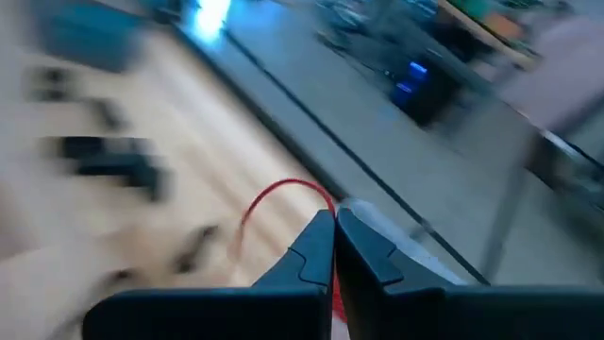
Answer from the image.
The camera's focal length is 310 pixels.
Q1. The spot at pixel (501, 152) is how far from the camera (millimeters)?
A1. 3166

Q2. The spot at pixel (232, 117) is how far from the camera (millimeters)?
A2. 494

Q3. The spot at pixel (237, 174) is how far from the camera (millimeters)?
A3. 425

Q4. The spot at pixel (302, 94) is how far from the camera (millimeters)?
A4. 2264

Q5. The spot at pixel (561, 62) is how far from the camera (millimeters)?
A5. 3266

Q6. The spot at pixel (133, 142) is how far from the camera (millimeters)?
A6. 379

